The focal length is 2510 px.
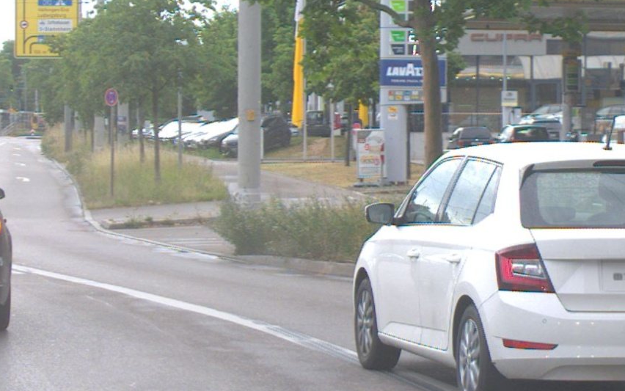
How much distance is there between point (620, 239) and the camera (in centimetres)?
1261

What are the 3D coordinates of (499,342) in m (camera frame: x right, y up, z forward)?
(0.96, -0.75, 12.92)

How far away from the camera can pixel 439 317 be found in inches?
571

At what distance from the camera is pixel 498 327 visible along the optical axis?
13246 millimetres

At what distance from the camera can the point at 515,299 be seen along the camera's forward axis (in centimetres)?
1285

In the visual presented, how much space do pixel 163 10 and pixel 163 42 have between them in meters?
1.25

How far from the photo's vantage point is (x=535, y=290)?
1270cm

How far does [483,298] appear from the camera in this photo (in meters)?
13.4

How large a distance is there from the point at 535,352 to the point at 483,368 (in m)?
0.97

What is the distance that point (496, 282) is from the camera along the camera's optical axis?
13337 mm

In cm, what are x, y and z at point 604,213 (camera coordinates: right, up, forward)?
(146, -9, 1259)

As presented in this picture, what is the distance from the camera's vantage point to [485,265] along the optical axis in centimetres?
1348

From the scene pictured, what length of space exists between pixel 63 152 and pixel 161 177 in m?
48.1

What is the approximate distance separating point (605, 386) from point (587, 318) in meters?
0.36

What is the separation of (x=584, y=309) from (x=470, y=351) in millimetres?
1405

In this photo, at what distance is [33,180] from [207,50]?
4433 cm

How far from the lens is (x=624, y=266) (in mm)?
12441

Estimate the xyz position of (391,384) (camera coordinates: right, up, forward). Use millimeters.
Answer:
(475, -1131, 15191)
